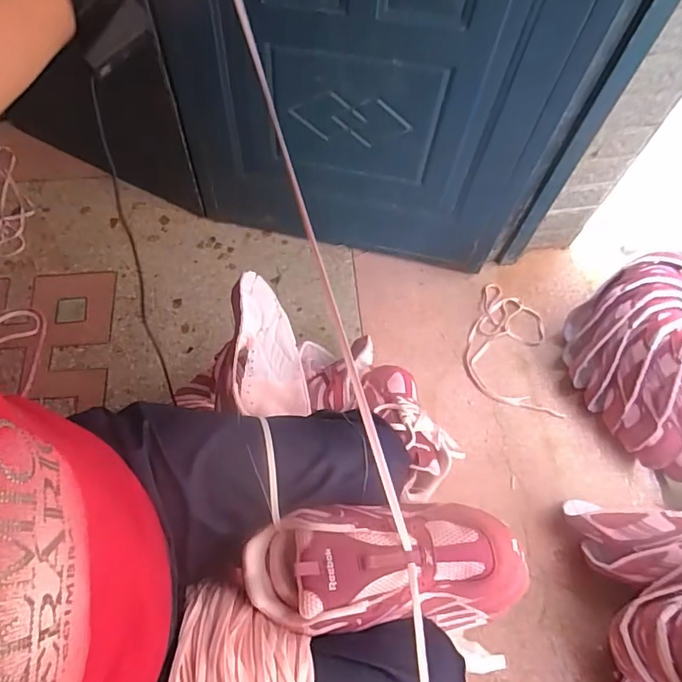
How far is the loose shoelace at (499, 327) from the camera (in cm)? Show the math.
Opposite edges: (489, 283), (518, 408)
Actual span parallel to the image plane ~ 25.8 cm
Span in the image = sqrt((518 - 489)**2 + (408 - 283)**2) = 128 px
Focal length ~ 510 px
Depth = focal length * actual span / span in the image = 510 * 25.8 / 128 = 102.8 cm
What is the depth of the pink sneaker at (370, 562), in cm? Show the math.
Opposite edges: (243, 574), (526, 564)
Actual span parallel to the image plane ~ 27.2 cm
Span in the image = sqrt((526 - 243)**2 + (574 - 564)**2) = 283 px
Depth = focal length * actual span / span in the image = 510 * 27.2 / 283 = 49.0 cm
